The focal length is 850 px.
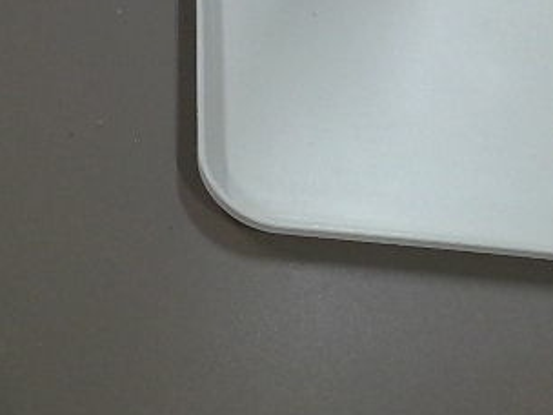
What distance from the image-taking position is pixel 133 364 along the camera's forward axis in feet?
1.010

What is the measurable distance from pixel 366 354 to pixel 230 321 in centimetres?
5.6

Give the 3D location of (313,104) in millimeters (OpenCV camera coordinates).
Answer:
(17, -47, 398)

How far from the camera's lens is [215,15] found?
40.7 cm

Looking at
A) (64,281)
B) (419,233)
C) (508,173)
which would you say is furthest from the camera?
(508,173)

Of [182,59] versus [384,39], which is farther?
[384,39]

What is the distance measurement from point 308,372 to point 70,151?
13.2 centimetres

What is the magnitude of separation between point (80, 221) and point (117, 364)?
2.44 inches

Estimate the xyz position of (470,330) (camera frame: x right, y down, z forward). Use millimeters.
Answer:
(79, 51, 359)

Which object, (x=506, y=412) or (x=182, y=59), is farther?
(x=182, y=59)

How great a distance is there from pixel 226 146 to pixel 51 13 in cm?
10.2

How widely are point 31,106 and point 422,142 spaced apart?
17.9cm

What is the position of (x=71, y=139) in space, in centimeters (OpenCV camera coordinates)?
(-8.6, -2.9, 35.0)

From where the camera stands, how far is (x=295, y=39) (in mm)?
415

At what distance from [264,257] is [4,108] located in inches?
4.95

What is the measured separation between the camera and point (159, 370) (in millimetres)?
310

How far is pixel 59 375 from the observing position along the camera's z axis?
0.297 m

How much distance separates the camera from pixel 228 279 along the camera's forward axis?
0.338 meters

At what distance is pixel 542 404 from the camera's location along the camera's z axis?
352 mm

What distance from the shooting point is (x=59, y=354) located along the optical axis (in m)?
0.301

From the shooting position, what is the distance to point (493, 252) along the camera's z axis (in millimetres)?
379

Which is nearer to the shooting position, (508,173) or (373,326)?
(373,326)

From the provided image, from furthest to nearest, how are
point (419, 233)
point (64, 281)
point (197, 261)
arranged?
point (419, 233) > point (197, 261) > point (64, 281)
